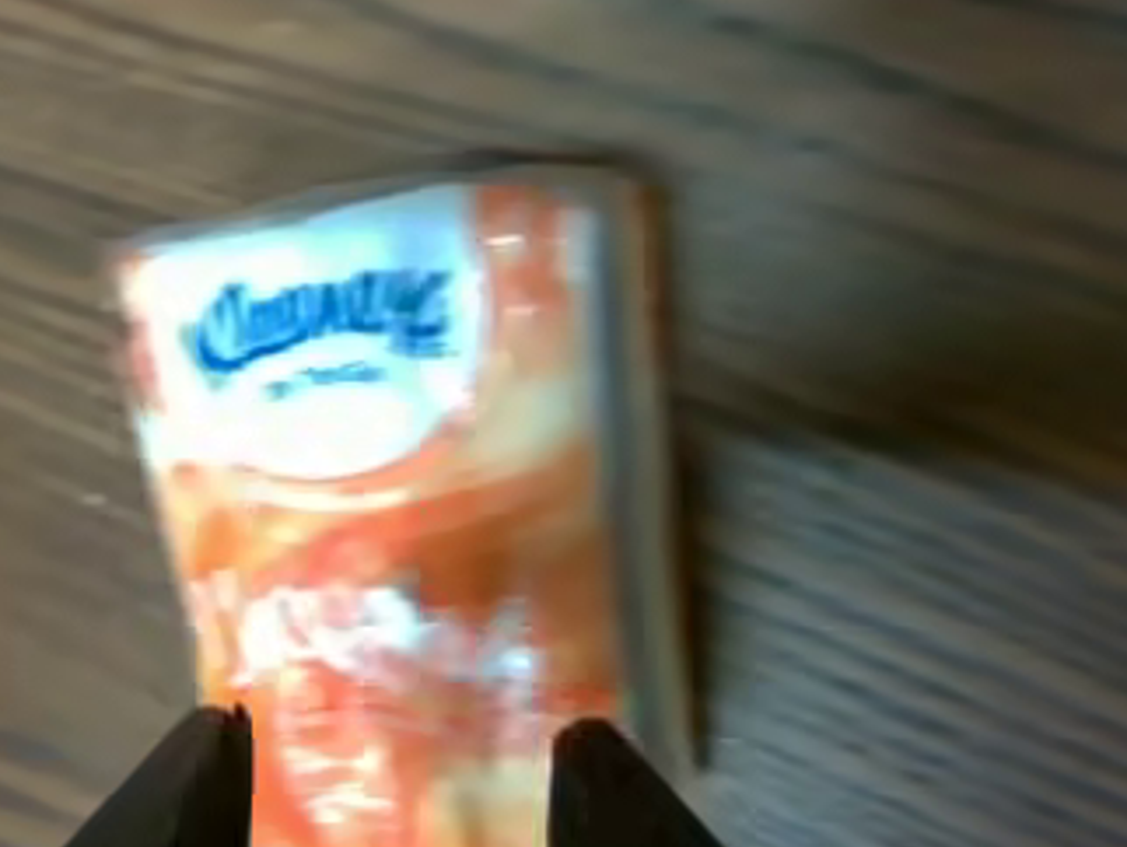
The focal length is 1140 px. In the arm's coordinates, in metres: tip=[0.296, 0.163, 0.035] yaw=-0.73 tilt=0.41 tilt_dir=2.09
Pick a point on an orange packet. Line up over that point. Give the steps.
Orange packet: at (393, 362)
Going straight down, the gripper lands at: (485, 654)
Gap right in the image ≈ -0.010 m
Gap up in the image ≈ 0.029 m
Image right, in the arm's axes = (cos(yaw), sin(yaw)) = (cos(-0.73), sin(-0.73)) = (0.745, -0.667)
Image up, in the arm's axes = (-sin(yaw), cos(yaw)) = (0.667, 0.745)
Move = gap right * image right + gap up * image up = -0.010 * (0.745, -0.667) + 0.029 * (0.667, 0.745) = (0.012, 0.028) m
Goal = tip + move = (0.296, 0.163) + (0.012, 0.028) = (0.308, 0.191) m
Length of the move = sqrt(0.012^2 + 0.028^2) = 0.030 m
Lined up to begin with (within 0.02 m)? 0.030 >= 0.02, so no
